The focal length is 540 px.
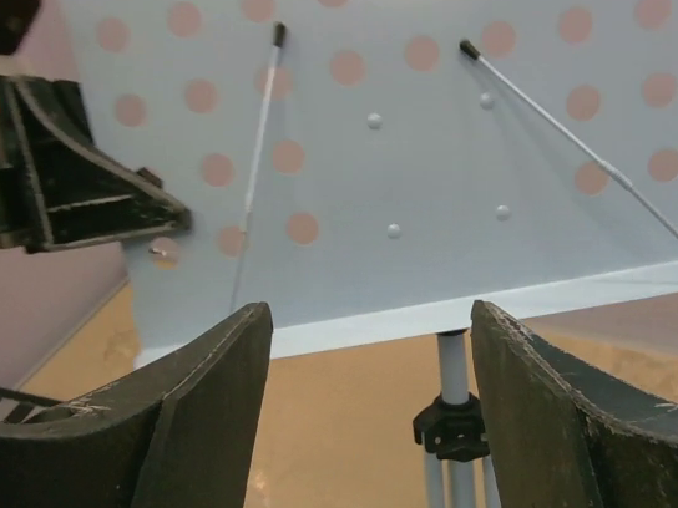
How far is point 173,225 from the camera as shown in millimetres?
322

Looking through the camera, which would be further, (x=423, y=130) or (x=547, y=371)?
(x=423, y=130)

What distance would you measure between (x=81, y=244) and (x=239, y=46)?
145 millimetres

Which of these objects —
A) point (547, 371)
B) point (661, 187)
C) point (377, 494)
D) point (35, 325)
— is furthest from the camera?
point (35, 325)

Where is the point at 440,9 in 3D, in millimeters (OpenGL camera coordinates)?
(54, 131, -284)

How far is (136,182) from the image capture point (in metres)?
0.318

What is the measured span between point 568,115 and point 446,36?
7.9 centimetres

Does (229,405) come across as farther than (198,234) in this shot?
No

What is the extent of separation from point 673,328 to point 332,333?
62.4cm

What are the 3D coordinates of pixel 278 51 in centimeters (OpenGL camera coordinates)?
(-3.3, 11.3, -30.3)

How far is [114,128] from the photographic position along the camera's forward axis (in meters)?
0.327

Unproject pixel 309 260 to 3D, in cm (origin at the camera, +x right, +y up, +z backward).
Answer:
(-1.7, -0.4, -32.0)

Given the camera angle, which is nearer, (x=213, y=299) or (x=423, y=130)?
(x=423, y=130)

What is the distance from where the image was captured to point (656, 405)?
77 millimetres

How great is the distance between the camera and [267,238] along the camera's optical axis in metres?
0.323

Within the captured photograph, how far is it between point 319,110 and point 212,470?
0.783 ft

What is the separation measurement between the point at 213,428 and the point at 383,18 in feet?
0.828

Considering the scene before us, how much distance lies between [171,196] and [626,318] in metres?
0.673

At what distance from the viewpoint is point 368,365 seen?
2.614 feet

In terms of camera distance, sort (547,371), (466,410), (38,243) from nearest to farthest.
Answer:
(547,371) < (38,243) < (466,410)

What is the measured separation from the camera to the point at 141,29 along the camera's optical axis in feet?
1.030

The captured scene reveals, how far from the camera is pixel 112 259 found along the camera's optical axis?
109.0cm

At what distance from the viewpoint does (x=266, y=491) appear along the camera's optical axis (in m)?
0.678
